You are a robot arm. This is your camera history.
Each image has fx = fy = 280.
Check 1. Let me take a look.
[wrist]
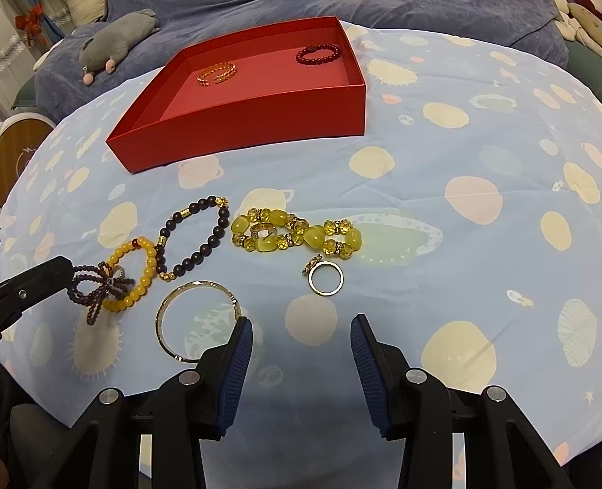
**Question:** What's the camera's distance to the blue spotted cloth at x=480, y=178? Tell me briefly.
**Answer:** The depth of the blue spotted cloth at x=480, y=178 is 18.0 cm.

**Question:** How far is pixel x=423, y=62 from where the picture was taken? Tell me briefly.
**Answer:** Pixel x=423, y=62 sits 28.3 cm from the camera.

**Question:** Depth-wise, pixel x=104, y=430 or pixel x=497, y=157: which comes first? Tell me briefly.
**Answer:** Of pixel x=497, y=157 and pixel x=104, y=430, the one nearer the lens is pixel x=104, y=430.

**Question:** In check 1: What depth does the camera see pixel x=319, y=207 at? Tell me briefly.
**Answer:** Seen from the camera, pixel x=319, y=207 lies at a depth of 18.8 cm.

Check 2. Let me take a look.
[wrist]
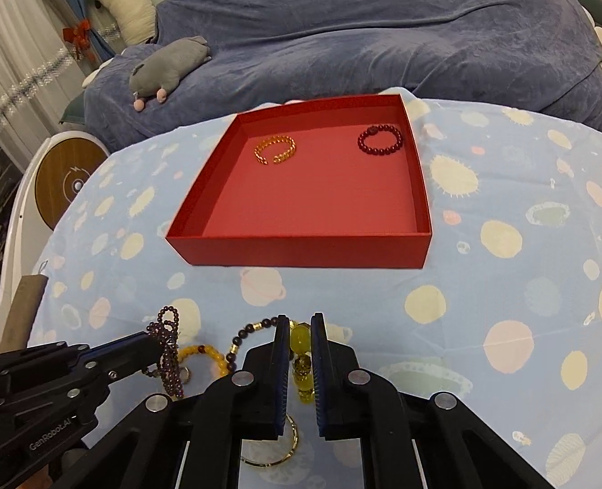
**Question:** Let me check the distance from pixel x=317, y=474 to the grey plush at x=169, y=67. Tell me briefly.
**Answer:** Between pixel x=317, y=474 and the grey plush at x=169, y=67, the distance is 126.9 cm.

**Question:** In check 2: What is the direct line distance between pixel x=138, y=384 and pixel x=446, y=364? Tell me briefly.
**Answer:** The real-world distance between pixel x=138, y=384 and pixel x=446, y=364 is approximately 28.3 cm.

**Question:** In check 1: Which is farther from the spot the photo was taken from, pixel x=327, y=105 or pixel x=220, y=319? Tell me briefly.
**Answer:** Of the pair pixel x=327, y=105 and pixel x=220, y=319, the one farther out is pixel x=327, y=105.

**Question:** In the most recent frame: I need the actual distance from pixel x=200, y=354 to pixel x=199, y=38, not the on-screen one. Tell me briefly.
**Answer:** Measured in 3D, the distance from pixel x=200, y=354 to pixel x=199, y=38 is 142.1 cm.

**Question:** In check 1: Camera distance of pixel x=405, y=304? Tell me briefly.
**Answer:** Pixel x=405, y=304 sits 14.7 cm from the camera.

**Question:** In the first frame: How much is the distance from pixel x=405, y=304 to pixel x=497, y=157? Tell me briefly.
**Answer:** Pixel x=405, y=304 and pixel x=497, y=157 sit about 16.1 cm from each other.

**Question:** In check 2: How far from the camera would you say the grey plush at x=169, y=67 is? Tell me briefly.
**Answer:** From the lens, the grey plush at x=169, y=67 is about 87.5 cm away.

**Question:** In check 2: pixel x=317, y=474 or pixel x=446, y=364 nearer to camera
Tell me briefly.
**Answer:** The nearer to the camera, of pixel x=317, y=474 and pixel x=446, y=364, is pixel x=317, y=474.

